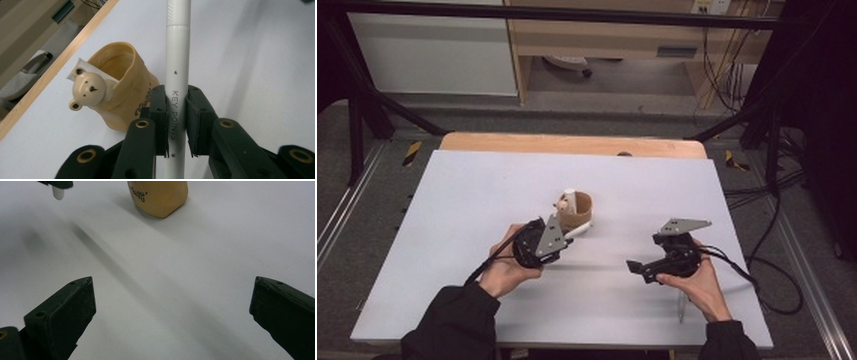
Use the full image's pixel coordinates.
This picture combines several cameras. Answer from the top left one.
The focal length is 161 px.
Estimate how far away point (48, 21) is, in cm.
121.2
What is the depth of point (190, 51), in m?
0.240
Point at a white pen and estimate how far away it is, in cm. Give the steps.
Position in the image: (178, 70)
Edge pixels: (164, 89), (187, 89)
Apparent span = 187 - 164 = 23 px
Real span ≈ 1.2 cm
Depth = focal length × real span / apparent span = 161 × 1.2 / 23 = 8.4 cm
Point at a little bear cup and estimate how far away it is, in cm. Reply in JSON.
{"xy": [119, 87], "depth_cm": 14.7}
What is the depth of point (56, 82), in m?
0.326
